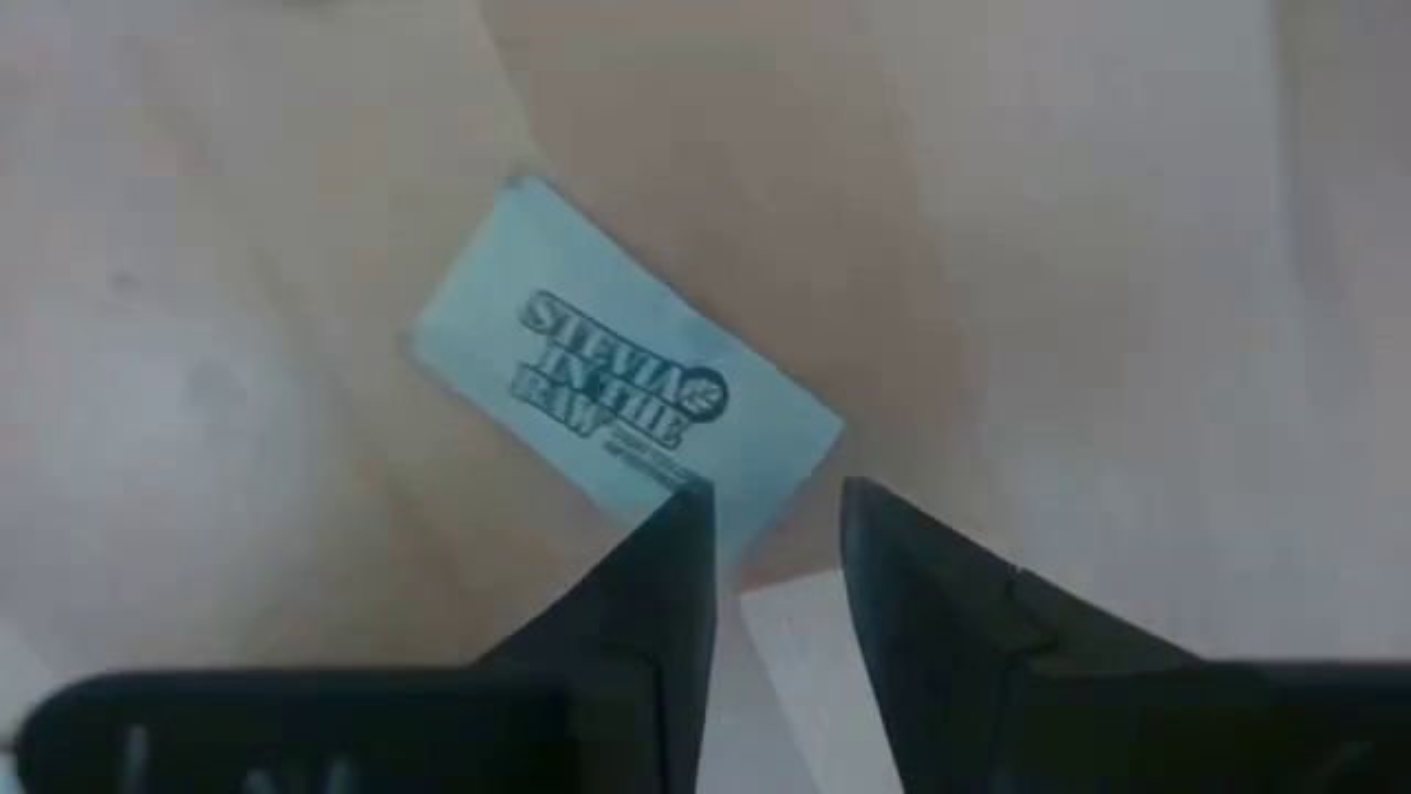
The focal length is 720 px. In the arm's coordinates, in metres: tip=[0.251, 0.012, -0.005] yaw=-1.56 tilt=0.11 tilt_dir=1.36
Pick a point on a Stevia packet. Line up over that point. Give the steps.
Stevia packet: at (629, 387)
Going straight down, the gripper lands at: (773, 496)
Offset right in the picture ≈ -0.023 m
Offset up in the picture ≈ 0.018 m
Picture right, in the arm's axes = (cos(yaw), sin(yaw)) = (cos(-1.56), sin(-1.56)) = (0.011, -1.000)
Picture up, in the arm's axes = (-sin(yaw), cos(yaw)) = (1.000, 0.011)
Move = offset right × picture right + offset up × picture up = -0.023 × (0.011, -1.000) + 0.018 × (1.000, 0.011) = (0.018, 0.023) m
New position = tip + move = (0.251, 0.012) + (0.018, 0.023) = (0.269, 0.035) m
Distance to move = √(0.018² + 0.023²) = 0.029 m
Lined up before the move (within 0.02 m)? 0.029 ≥ 0.02, so no
